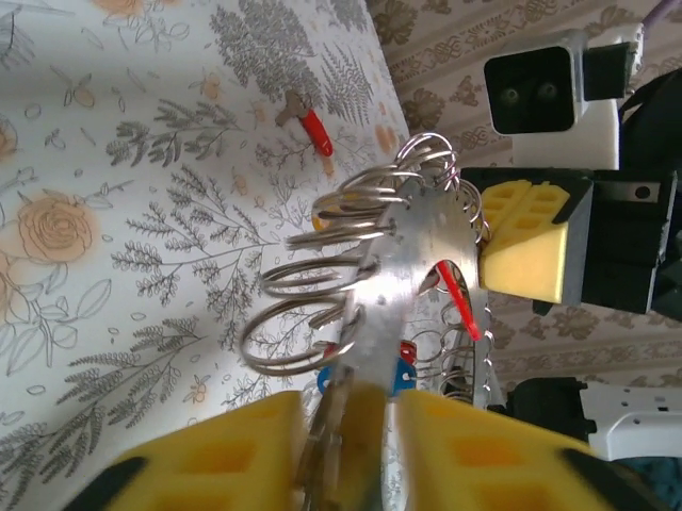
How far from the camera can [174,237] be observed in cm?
21.3

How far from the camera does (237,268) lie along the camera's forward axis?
0.25m

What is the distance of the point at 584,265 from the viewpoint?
207 millimetres

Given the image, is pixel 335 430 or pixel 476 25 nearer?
pixel 335 430

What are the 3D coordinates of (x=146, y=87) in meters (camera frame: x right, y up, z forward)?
(-0.105, 0.090, 0.219)

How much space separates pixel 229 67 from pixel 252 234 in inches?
4.71

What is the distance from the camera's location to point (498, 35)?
1.985 feet

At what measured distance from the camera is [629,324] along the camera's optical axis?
676 millimetres

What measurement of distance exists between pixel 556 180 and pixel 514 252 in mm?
57

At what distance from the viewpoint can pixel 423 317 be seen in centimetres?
50.5

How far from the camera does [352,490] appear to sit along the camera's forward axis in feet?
0.24

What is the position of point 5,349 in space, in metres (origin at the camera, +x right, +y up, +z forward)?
(-0.116, -0.032, 0.141)

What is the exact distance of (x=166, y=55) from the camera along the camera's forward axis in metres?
0.24

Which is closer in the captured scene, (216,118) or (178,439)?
(178,439)

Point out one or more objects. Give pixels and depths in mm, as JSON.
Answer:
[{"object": "thin metal plate", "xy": [410, 256], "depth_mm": 111}]

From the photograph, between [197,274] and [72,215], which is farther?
[197,274]

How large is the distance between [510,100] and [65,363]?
8.99 inches

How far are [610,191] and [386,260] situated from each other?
155mm
